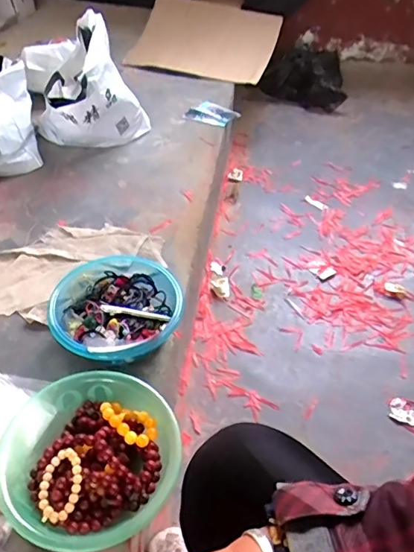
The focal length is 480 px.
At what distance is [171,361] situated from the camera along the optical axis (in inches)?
34.03

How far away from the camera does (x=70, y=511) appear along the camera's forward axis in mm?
612

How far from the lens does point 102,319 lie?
83.6cm

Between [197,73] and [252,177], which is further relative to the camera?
[197,73]

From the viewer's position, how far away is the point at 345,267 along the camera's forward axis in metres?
1.291

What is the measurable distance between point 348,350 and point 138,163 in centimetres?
72.1

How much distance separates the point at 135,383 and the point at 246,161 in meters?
1.100

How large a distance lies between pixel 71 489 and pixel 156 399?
0.165 meters

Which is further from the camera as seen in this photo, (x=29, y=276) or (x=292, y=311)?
(x=292, y=311)

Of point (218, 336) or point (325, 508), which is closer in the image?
point (325, 508)

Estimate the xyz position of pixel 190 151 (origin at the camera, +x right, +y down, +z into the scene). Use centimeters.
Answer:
(-4.6, -33.8, 130.6)

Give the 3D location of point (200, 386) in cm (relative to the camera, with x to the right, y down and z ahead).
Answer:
(-1.3, 23.2, 101.5)

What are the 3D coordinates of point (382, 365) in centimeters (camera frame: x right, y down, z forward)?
(38.4, 19.5, 106.6)

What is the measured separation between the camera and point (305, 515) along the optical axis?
1.122 ft

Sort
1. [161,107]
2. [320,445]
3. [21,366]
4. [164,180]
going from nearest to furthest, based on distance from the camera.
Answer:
[21,366]
[320,445]
[164,180]
[161,107]

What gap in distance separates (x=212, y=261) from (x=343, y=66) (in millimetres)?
1709

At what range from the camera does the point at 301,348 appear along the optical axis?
43.09 inches

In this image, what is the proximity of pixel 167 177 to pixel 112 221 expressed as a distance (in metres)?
0.206

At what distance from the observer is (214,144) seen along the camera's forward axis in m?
1.320

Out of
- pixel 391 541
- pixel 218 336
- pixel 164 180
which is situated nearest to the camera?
pixel 391 541

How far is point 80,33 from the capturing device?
130.6 centimetres

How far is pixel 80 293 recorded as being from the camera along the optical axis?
889mm

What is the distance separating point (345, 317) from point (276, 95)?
1.423 metres
